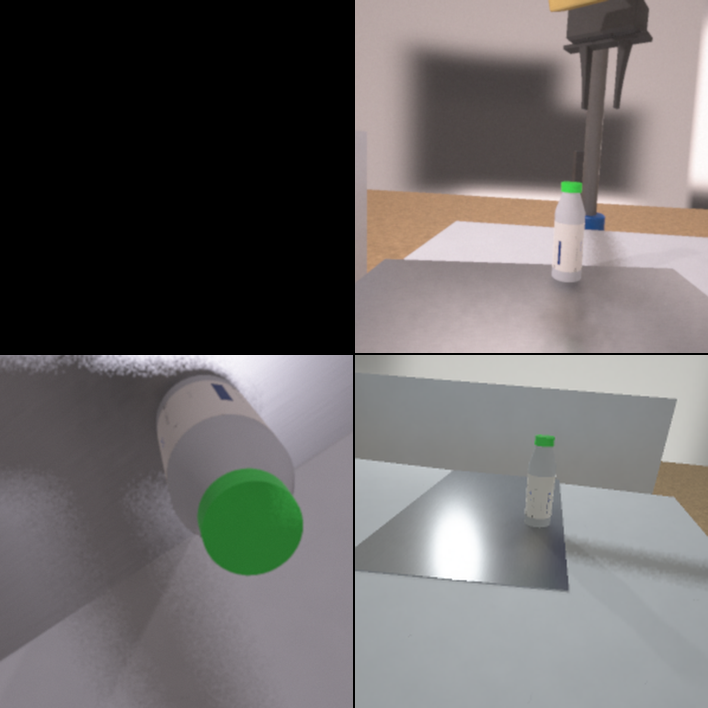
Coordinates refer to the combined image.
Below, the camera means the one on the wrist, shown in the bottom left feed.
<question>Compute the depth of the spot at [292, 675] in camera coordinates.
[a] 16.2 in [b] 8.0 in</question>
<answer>a</answer>
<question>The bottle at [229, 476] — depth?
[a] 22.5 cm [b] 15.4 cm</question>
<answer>a</answer>
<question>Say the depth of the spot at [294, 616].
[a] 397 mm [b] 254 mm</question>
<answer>a</answer>
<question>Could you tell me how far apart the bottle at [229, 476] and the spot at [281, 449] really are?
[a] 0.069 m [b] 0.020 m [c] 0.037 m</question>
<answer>c</answer>
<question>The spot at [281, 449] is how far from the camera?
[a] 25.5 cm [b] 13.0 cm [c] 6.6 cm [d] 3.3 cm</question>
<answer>a</answer>
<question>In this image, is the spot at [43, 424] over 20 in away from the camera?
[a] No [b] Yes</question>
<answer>a</answer>
